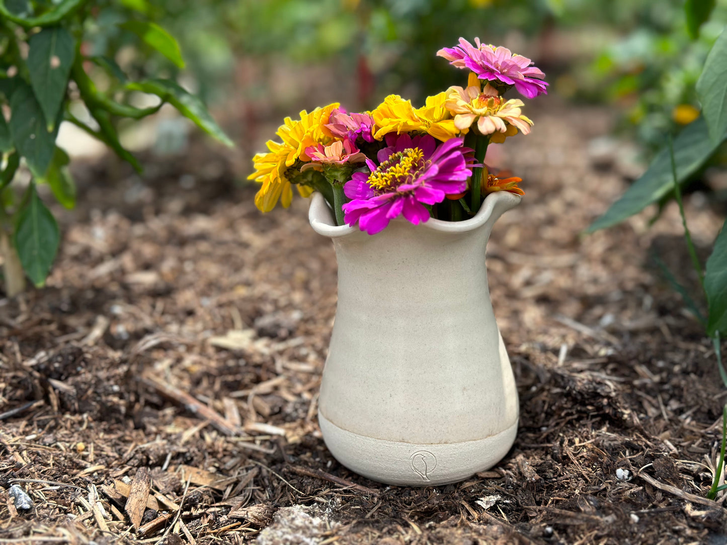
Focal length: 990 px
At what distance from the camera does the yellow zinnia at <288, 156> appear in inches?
23.5 inches.
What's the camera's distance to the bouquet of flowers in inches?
22.9 inches.
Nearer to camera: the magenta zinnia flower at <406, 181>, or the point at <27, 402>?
The magenta zinnia flower at <406, 181>.
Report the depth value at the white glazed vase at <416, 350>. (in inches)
23.9 inches.
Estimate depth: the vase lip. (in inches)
22.2 inches.
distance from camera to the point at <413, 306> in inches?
23.7 inches.
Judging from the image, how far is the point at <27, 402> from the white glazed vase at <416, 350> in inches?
11.7 inches.
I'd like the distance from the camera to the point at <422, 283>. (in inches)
23.5 inches.
